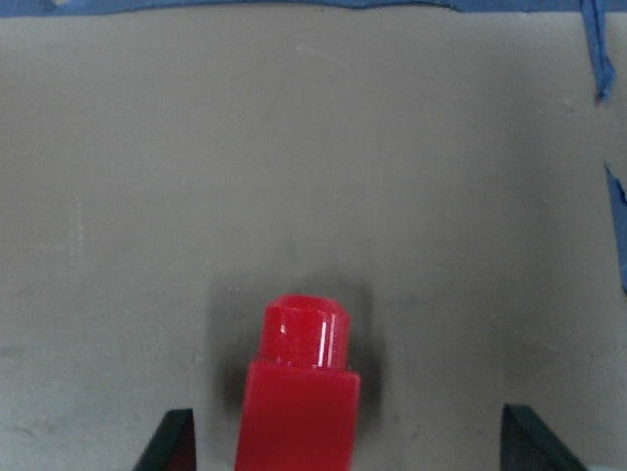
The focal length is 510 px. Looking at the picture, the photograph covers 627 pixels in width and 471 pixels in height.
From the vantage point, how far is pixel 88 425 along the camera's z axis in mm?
163

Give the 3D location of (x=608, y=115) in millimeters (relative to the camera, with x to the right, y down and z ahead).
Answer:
(112, -46, 194)

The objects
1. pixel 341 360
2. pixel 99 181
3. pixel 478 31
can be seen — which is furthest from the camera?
pixel 478 31

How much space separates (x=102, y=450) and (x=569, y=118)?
202 mm

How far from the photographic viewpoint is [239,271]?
0.174m

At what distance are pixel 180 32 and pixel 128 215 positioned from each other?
0.225ft

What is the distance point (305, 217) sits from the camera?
178 mm

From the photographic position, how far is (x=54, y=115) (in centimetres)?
17.5

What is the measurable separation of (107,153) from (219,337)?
7.4 centimetres

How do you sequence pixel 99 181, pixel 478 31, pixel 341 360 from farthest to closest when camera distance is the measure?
1. pixel 478 31
2. pixel 99 181
3. pixel 341 360

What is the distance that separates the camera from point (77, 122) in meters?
0.175

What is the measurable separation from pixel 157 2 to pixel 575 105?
0.524 feet

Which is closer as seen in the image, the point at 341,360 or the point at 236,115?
the point at 341,360

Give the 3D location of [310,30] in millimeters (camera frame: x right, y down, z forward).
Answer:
(-1, -75, 187)

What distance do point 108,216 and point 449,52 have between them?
5.38 inches

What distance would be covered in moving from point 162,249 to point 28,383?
0.060 metres

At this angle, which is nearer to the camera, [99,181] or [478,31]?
[99,181]

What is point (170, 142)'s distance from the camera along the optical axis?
6.98 inches

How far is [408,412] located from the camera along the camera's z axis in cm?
17.4

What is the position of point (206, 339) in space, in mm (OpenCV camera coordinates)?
(-36, 35, 170)

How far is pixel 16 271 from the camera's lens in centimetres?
16.7

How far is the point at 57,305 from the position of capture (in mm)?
167

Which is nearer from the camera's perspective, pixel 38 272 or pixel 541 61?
pixel 38 272
